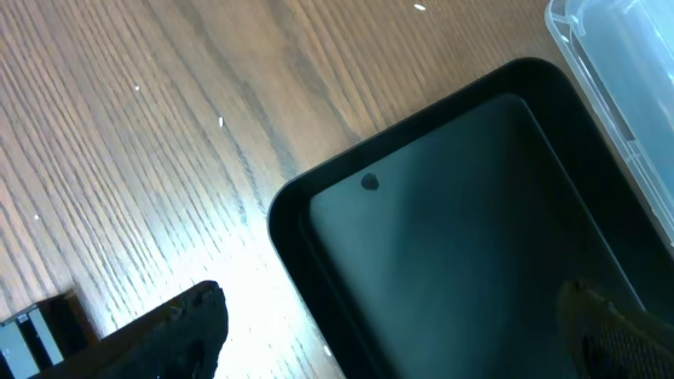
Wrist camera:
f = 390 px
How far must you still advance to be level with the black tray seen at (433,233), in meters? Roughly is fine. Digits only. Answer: 0.14
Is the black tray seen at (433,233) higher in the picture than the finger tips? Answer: yes
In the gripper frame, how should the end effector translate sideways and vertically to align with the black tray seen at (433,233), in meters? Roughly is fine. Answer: 0.03 right / 0.08 down
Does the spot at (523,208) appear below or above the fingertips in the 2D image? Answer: above
